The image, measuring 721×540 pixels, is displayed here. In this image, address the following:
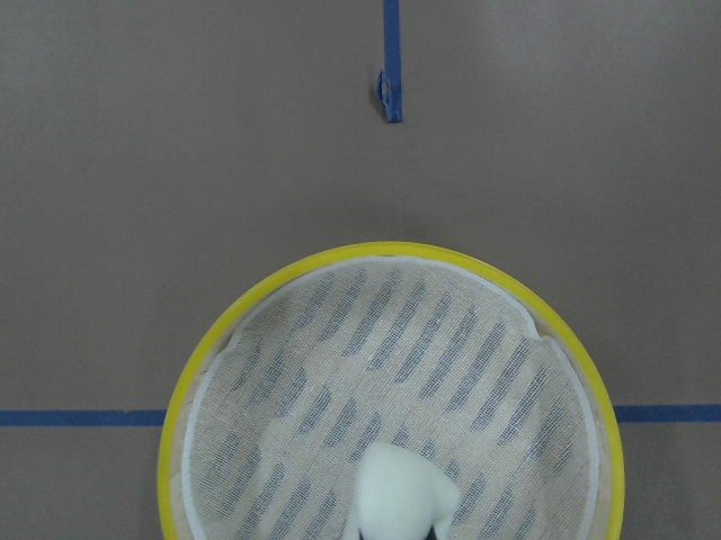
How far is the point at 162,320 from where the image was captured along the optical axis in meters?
0.322

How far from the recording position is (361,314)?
289 millimetres

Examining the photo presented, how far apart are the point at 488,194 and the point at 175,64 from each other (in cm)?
21.2

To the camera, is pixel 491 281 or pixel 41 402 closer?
pixel 491 281

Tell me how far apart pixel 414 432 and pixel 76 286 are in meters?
0.226

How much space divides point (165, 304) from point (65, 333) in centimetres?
6.7

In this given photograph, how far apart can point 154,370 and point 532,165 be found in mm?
259

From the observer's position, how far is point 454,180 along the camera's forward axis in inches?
12.32

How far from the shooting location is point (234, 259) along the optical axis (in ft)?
1.051

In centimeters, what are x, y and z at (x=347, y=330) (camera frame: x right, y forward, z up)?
(-0.7, 28.9, -3.2)

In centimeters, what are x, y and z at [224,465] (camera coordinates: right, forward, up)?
(-7.3, 28.3, -10.5)

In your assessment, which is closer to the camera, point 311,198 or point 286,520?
point 286,520

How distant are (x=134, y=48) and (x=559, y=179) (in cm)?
27.7

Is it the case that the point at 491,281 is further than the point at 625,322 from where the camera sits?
No

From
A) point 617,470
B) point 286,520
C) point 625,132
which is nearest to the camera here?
point 617,470

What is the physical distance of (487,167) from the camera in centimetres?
31.2

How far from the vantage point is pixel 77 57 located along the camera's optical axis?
0.336 metres

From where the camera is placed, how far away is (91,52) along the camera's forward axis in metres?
0.335

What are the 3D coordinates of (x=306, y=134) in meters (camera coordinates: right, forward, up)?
(-0.033, 0.321, 0.085)

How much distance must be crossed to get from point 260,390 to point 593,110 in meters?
0.252

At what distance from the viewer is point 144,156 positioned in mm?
329

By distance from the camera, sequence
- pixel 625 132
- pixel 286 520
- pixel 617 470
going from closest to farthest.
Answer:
pixel 617 470, pixel 286 520, pixel 625 132

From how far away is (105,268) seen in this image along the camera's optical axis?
327 millimetres
